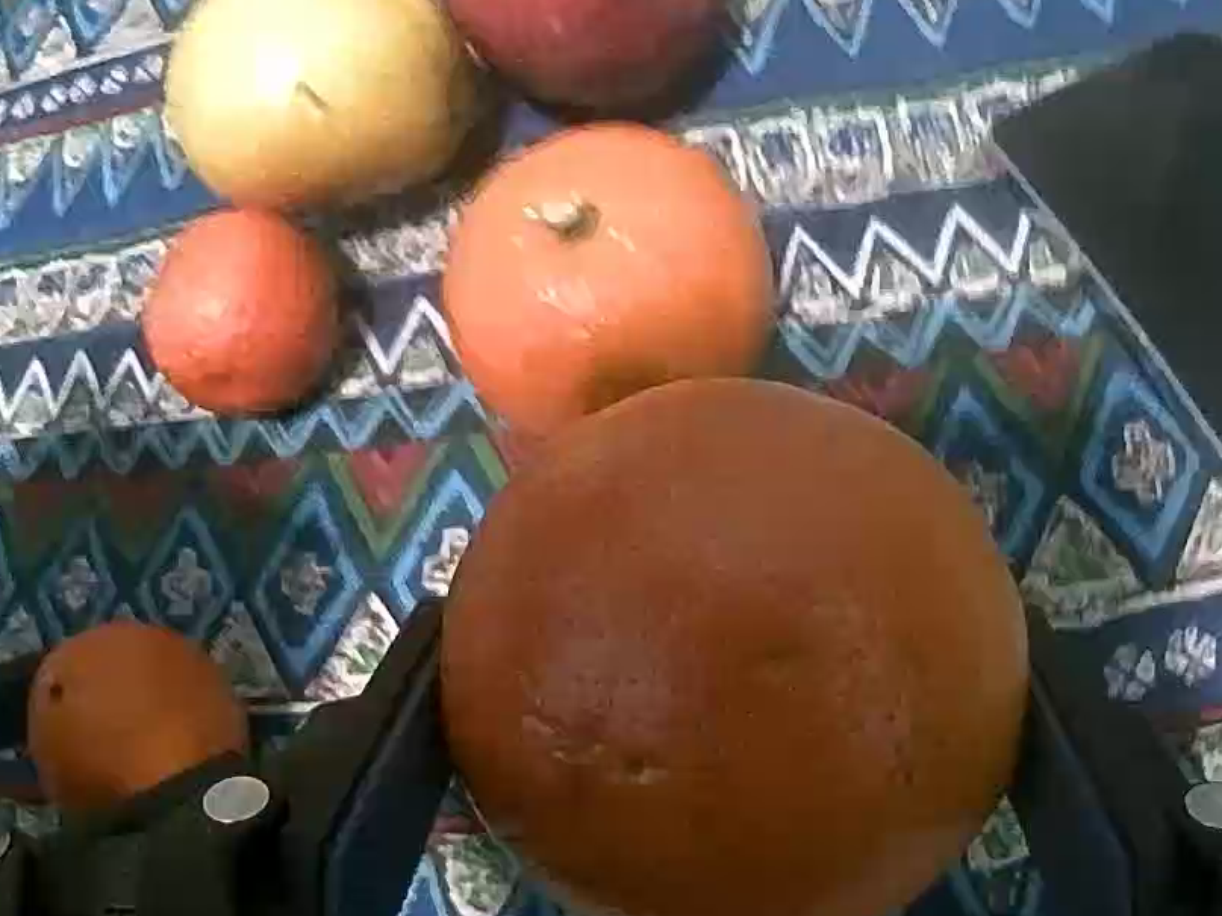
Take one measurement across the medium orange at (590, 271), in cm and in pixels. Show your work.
Actual size ~ 5.9 cm
Edge pixels: (447, 315), (759, 221)
Apparent size = sqrt((759 - 447)**2 + (315 - 221)**2) = 326 px
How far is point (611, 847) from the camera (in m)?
0.081
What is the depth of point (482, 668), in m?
0.090
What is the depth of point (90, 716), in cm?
13.1
